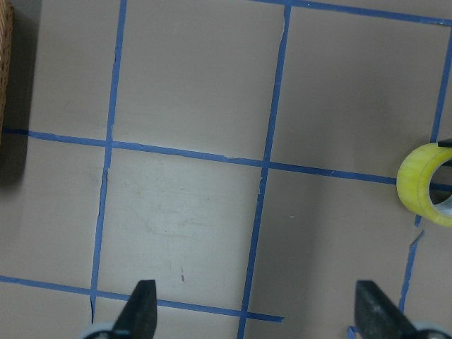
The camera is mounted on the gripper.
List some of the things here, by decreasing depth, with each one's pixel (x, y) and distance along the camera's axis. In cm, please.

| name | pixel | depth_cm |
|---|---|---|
| brown wicker basket | [6, 15] | 45.6 |
| yellow tape roll | [415, 173] | 44.3 |

